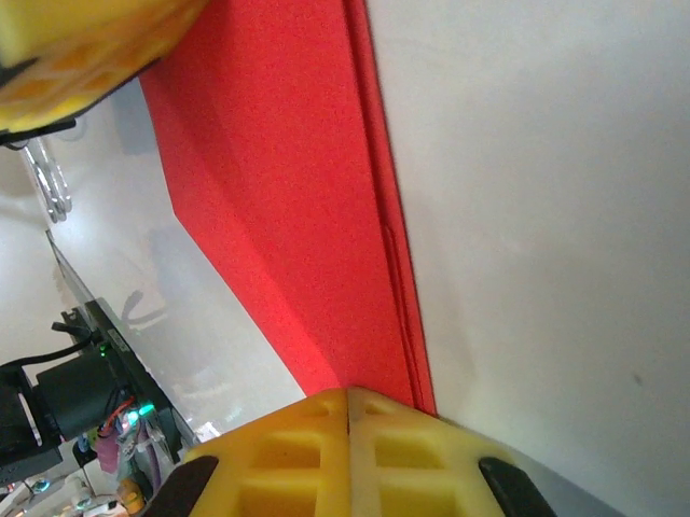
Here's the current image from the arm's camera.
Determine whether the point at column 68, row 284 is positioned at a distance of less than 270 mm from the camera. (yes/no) No
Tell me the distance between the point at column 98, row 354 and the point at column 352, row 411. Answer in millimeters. 369
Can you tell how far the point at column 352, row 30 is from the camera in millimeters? 61
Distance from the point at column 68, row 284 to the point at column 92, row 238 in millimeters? 332
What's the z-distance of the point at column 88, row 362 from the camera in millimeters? 360
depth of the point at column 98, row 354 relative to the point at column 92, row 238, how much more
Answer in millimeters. 57
